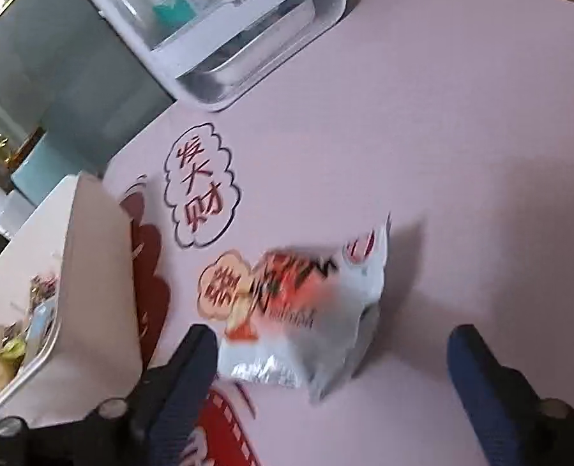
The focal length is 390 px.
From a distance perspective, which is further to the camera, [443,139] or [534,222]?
[443,139]

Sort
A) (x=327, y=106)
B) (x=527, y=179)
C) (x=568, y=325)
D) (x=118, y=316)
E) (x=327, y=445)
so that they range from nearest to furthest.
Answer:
1. (x=568, y=325)
2. (x=327, y=445)
3. (x=527, y=179)
4. (x=118, y=316)
5. (x=327, y=106)

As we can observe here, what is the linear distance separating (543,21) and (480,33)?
65 mm

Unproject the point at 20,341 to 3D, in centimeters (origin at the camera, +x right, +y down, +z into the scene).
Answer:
(-27.5, 11.0, 32.0)

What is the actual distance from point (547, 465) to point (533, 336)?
12.2cm

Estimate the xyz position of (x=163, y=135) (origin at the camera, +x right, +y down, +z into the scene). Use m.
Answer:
(-0.175, -0.136, 0.519)

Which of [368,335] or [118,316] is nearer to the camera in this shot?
[368,335]

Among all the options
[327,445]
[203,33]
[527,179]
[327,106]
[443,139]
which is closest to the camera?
[327,445]

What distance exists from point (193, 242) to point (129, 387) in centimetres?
13.3

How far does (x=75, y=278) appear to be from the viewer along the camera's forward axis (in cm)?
25.5

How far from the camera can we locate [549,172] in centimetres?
18.9

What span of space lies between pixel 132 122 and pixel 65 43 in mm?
190

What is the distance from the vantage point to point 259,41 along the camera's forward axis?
413mm

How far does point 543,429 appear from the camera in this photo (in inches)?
2.33

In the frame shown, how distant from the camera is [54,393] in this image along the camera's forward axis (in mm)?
228

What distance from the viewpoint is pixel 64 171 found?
20.01 inches

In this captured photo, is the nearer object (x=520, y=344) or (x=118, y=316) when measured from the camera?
(x=520, y=344)

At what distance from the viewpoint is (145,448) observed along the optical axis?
65mm

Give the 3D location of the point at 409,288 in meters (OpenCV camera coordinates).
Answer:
(0.065, 0.030, 0.201)

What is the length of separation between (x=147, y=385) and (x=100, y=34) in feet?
2.007

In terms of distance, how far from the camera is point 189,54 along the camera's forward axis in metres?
0.381

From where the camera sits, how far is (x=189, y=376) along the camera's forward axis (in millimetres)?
93

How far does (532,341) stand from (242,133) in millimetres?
330
